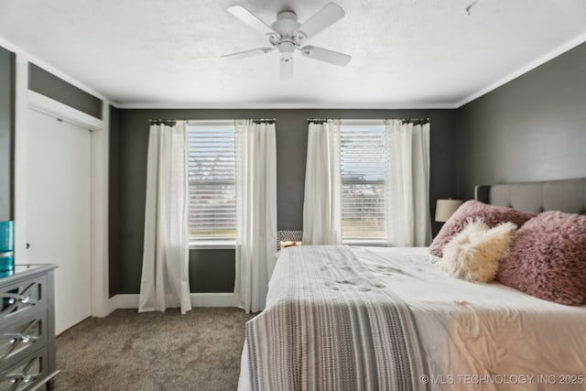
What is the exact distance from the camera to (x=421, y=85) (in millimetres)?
2641

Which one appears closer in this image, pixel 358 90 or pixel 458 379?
pixel 458 379

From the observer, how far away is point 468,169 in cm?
307

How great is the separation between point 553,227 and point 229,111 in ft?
10.2

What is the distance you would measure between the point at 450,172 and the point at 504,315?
2.52 metres

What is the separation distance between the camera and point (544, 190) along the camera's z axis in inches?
76.2

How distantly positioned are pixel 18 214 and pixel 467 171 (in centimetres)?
437

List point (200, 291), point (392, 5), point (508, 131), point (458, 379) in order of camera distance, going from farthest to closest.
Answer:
1. point (200, 291)
2. point (508, 131)
3. point (392, 5)
4. point (458, 379)

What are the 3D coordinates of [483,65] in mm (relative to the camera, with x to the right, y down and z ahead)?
(1653, -1126, 2225)

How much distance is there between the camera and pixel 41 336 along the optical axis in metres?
1.69

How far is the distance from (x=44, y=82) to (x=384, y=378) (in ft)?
10.6

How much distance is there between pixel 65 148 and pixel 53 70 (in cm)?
73

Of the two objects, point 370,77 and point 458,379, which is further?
point 370,77

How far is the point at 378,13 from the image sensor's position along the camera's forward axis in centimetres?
157

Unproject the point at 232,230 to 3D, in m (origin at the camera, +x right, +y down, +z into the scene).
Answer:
(-0.77, 0.44, 3.23)

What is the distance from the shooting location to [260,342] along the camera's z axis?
3.55 ft

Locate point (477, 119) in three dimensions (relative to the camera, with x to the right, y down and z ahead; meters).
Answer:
(2.07, -0.85, 2.88)

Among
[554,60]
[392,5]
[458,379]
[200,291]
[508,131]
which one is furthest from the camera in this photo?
[200,291]

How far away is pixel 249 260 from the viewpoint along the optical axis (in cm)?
304

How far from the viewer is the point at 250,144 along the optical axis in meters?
3.11

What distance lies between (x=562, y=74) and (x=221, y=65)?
2718 mm

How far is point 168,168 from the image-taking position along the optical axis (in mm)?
3080

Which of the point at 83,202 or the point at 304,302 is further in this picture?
the point at 83,202
